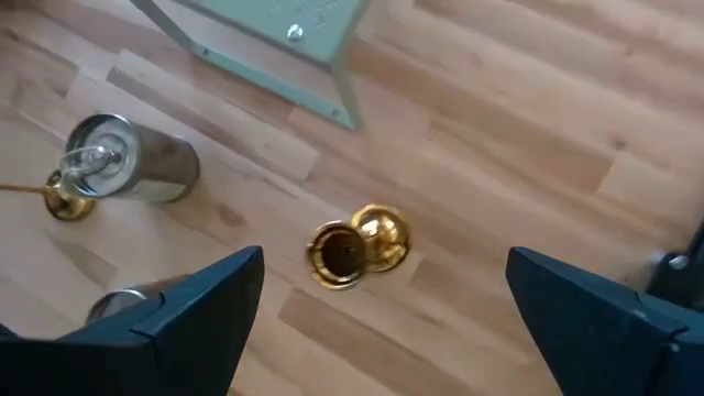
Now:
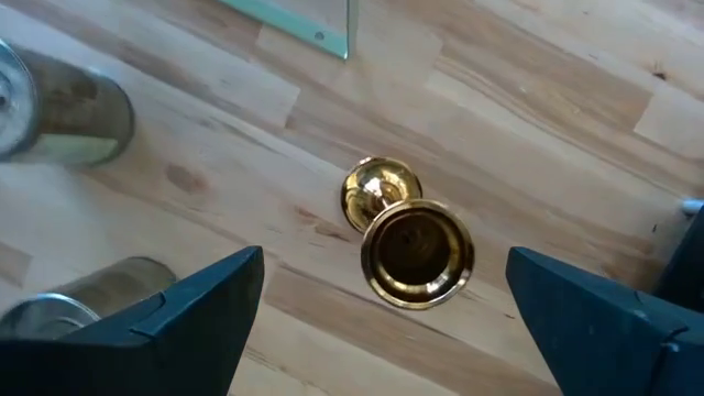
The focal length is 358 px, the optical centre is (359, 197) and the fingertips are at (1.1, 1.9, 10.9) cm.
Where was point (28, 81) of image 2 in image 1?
[137, 145]
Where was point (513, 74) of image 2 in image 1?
[488, 142]
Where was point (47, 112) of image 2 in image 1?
[145, 165]
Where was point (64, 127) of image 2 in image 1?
[153, 175]
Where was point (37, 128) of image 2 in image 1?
[137, 175]
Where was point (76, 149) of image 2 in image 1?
[158, 190]
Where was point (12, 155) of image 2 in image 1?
[118, 193]
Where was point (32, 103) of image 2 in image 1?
[137, 159]
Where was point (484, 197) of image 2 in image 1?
[463, 242]
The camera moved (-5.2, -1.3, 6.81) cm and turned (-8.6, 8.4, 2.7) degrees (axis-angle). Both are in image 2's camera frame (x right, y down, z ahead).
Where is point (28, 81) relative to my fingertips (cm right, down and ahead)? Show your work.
Same point in image 1: (137, 145)
Lens distortion: small
Without the rotation = (137, 145) rotated by (8.6, -8.4, -2.7) degrees = (43, 93)
Parallax in x = 43 − 28 = 15 px
Pixels from centre = 43 − 359 = -316 px
Depth = (focal length × move right − pixels from centre × move ahead) / parallax = (358 × (-5.2) − (-316) × 6.81) / 15 = (-1861.6 − (-2151.96)) / 15 = 290.36 / 15 = 19.4 cm
Right of the camera ≈ -18.2 cm
Down from the camera ≈ -6.3 cm
From the fingertips = (right, down, depth) − fingertips = (-18.2, -6.3, 19.4) − (1.1, 1.9, 10.9) = (-19.3, -8.2, 8.5) cm
Would closing now pinch that exact spot? no
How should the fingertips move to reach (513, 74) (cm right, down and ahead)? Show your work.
Same point in image 1: (488, 142)
Lens distortion: small
Without the rotation = (488, 142) rotated by (8.6, -8.4, -2.7) degrees = (431, 84)
Parallax in x = 431 − 513 = -82 px
Pixels from centre = 431 − 359 = 72 px
Depth = (focal length × move right − pixels from centre × move ahead) / parallax = (358 × (-5.2) − 72 × 6.81) / (-82) = (-1861.6 − 490.32) / (-82) = -2351.92 / (-82) = 28.7 cm
Right of the camera = (x − centre x) × depth / focal length = (513 − 359) × 28.7 / 358 = 12.3 cm
Down from the camera = (y − centre y) × depth / focal length = (74 − 197) × 28.7 / 358 = -9.9 cm
From the fingertips = (right, down, depth) − fingertips = (12.3, -9.9, 28.7) − (1.1, 1.9, 10.9) = (11.2, -11.8, 17.8) cm
Would closing now pinch that exact spot? no
